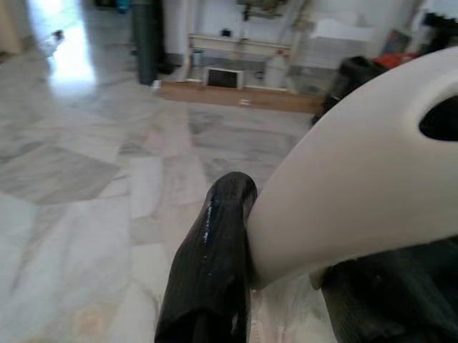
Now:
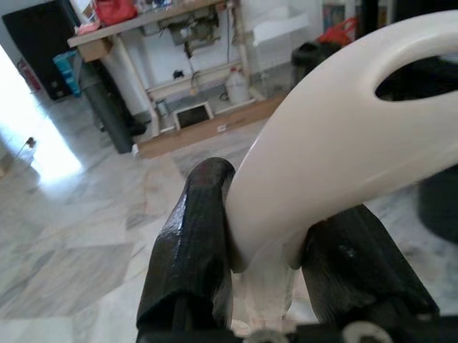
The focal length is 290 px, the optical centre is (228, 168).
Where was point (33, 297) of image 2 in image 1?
[9, 175]
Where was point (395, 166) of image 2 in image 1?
moved
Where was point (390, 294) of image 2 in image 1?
on the gripper
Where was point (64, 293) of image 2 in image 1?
[38, 183]
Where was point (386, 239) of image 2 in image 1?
on the gripper
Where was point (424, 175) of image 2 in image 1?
moved
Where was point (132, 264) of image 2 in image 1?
[111, 185]
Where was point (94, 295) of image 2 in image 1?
[65, 197]
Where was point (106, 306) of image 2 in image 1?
[73, 212]
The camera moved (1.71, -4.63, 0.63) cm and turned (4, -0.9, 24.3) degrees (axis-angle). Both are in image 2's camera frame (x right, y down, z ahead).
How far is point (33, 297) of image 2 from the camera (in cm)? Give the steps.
In image 1: (9, 175)
Lens distortion: small
Without the rotation = (9, 175) rotated by (-4, 0.9, -24.3) degrees = (39, 284)
Shift in y = 284 − 297 = -13 px
Pixels from centre = 284 − 168 = 116 px
Depth = (focal length × move down − pixels from centre × move ahead) ÷ shift = (290 × (-4.63) − 116 × 0.63) ÷ (-13) = (-1342.7 − 73.08) ÷ (-13) = -1415.78 ÷ (-13) = 108.9 cm
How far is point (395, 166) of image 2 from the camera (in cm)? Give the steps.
In image 1: it moved, so can't triangulate
Estimated depth ≈ 7.9 cm
